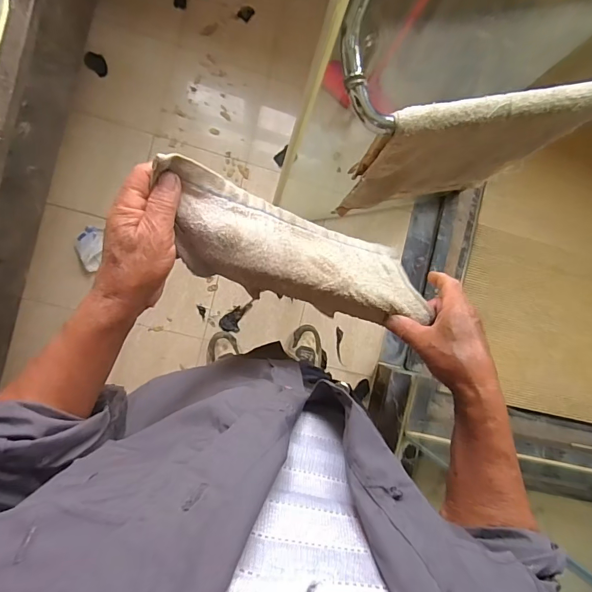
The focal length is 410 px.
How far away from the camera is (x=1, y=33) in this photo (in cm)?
69.9

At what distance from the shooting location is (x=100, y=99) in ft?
4.718

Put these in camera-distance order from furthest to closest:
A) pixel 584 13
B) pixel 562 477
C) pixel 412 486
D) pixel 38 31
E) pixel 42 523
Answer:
1. pixel 562 477
2. pixel 584 13
3. pixel 38 31
4. pixel 412 486
5. pixel 42 523

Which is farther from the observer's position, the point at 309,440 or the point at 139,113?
the point at 139,113

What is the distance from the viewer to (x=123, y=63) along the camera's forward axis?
4.769 feet

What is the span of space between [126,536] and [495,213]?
5.166 feet

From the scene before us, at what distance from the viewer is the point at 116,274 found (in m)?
0.370

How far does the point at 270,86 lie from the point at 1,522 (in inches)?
62.64

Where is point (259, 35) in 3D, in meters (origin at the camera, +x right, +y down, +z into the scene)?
(-0.128, -0.918, 1.487)

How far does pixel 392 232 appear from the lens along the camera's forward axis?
1.468 meters

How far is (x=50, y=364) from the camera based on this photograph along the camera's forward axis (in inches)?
14.38

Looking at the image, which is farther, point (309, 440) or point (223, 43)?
point (223, 43)

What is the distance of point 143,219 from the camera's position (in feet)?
1.270

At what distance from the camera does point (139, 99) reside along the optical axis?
57.58 inches

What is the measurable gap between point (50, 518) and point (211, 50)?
162.9 centimetres

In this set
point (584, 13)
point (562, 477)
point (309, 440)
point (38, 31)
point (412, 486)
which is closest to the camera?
point (412, 486)

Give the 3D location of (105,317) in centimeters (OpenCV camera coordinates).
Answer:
(-17.1, 2.0, 37.3)

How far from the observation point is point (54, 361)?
36.4 centimetres

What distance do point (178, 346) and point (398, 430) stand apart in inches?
31.26

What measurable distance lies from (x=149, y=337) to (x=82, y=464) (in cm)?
122.3

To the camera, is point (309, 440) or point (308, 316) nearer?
point (309, 440)

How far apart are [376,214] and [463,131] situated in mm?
905

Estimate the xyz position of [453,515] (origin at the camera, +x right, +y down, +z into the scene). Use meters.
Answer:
(0.163, 0.227, 0.410)
